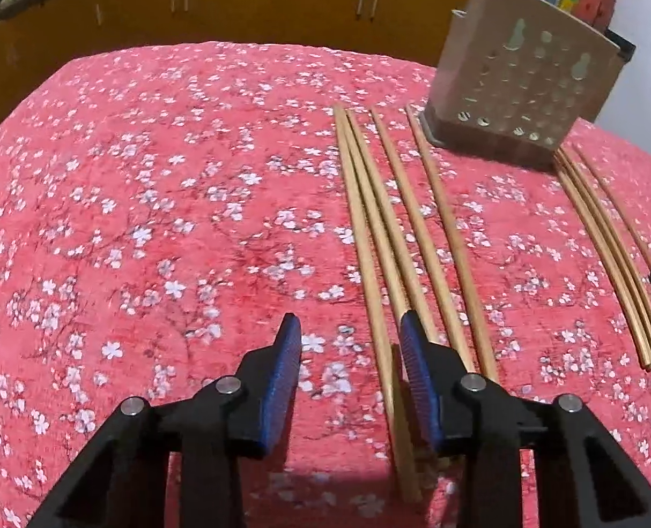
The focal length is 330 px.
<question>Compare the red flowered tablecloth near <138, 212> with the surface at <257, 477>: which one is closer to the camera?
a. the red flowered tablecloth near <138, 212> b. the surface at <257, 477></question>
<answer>b.</answer>
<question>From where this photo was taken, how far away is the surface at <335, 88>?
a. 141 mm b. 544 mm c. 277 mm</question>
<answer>c.</answer>
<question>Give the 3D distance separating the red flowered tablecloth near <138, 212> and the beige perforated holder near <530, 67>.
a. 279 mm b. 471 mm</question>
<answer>a.</answer>
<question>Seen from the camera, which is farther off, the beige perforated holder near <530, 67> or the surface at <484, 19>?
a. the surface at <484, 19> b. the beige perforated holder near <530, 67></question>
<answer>b.</answer>
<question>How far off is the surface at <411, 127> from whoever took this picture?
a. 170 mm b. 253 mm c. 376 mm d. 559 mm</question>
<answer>b.</answer>
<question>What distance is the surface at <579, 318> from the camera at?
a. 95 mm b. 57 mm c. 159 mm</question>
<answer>c.</answer>
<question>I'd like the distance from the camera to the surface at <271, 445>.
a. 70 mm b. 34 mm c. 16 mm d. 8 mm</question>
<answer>a.</answer>
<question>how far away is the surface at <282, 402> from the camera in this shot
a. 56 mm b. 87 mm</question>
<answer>b.</answer>
